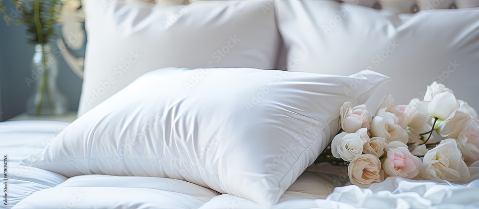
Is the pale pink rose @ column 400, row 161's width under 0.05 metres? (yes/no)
No.

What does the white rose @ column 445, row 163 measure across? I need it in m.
Somewhere near 0.09 metres.

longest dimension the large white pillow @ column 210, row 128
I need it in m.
Approximately 0.69 metres.

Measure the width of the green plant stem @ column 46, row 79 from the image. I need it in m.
Around 0.01 metres across.

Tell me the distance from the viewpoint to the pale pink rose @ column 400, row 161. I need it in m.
About 1.15 metres from the camera.

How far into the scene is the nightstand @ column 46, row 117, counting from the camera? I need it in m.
1.90 metres from the camera.

